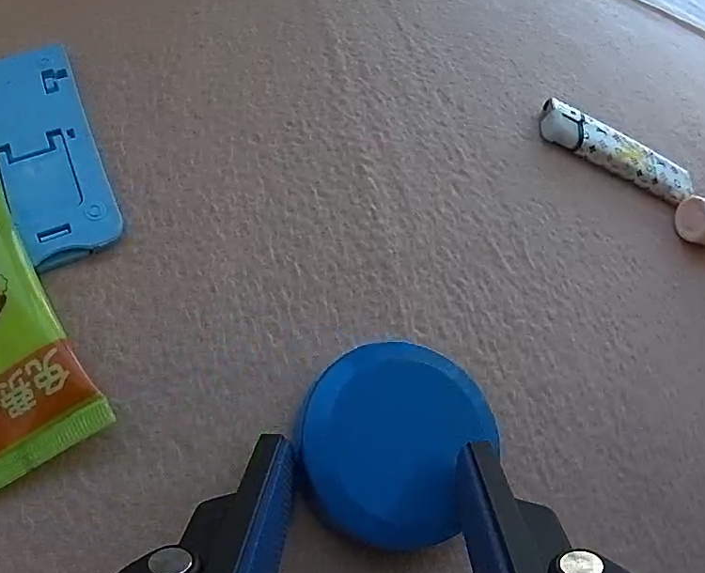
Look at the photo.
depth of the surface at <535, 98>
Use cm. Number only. 23.8
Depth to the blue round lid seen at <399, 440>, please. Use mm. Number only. 126
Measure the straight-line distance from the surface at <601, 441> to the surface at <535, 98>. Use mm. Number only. 152
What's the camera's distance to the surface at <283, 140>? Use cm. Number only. 17.8
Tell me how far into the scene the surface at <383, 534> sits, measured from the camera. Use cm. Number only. 11.8
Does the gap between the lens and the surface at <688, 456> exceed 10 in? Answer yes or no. No.
